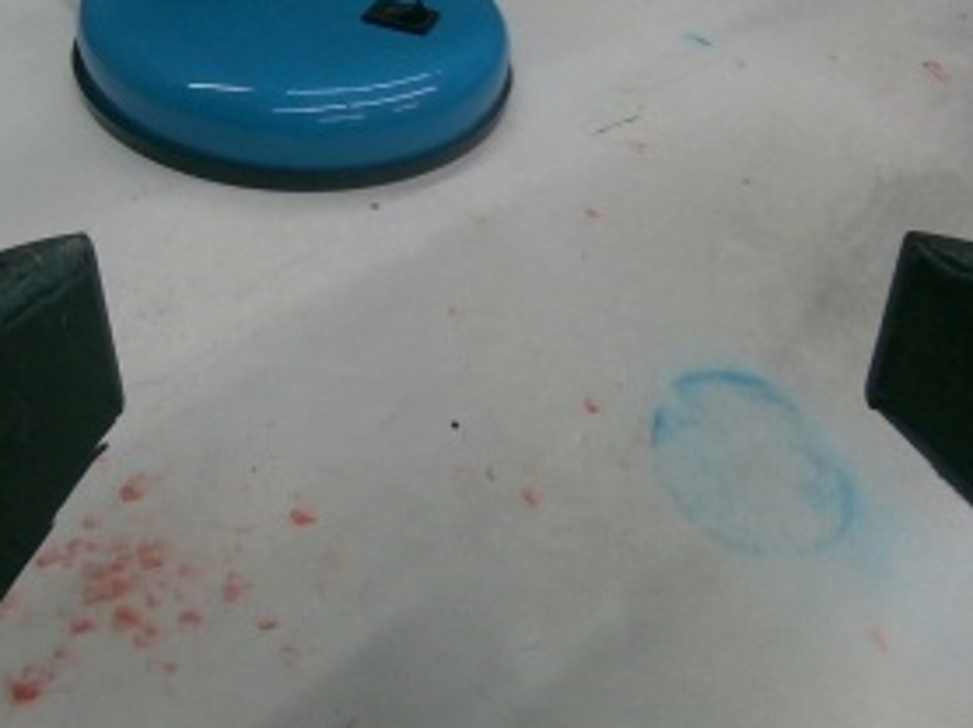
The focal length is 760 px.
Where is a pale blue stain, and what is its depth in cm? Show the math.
Location: (750, 474)
Edge pixels: (673, 393), (824, 544)
Size in pixels = sqrt((824 - 673)^2 + (544 - 393)^2) = 214 px
Real size ≈ 4.5 cm
Depth = focal length * real size / size in pixels = 760 * 4.5 / 214 = 16.0 cm
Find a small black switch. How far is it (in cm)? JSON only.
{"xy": [411, 19], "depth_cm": 24.2}
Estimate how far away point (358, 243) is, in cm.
20.5
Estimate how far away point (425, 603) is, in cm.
13.9
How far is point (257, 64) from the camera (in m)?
0.215
